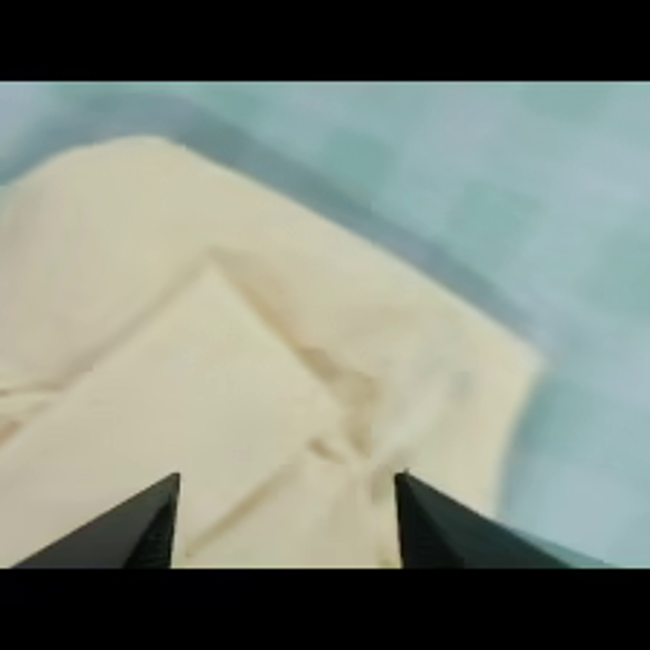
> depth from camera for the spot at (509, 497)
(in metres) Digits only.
0.341
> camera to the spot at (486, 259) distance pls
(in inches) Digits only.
13.4
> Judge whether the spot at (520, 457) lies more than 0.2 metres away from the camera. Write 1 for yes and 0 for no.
1
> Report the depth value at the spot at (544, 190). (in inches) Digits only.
13.2
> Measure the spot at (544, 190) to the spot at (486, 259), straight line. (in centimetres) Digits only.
4.5
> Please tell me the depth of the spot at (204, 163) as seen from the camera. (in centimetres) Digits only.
35.2
